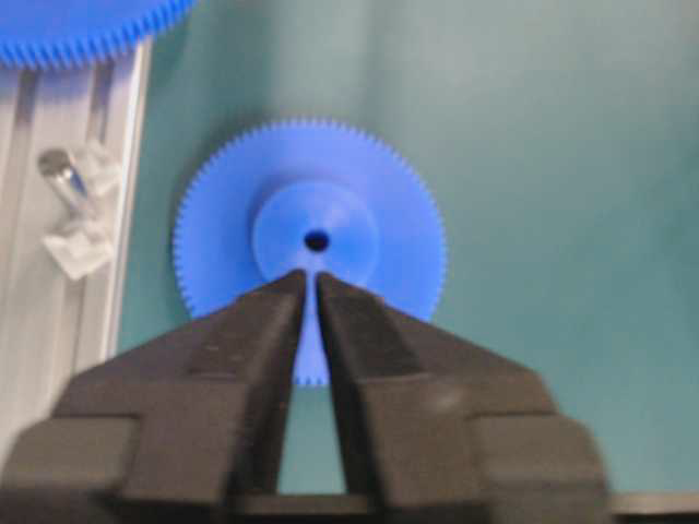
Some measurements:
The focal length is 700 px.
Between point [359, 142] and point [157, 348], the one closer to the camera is point [157, 348].
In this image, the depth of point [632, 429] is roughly 32 cm.
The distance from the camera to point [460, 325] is 32 cm.
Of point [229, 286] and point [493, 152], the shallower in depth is point [229, 286].
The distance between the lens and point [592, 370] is 32 cm.
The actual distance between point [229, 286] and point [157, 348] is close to 18 cm.
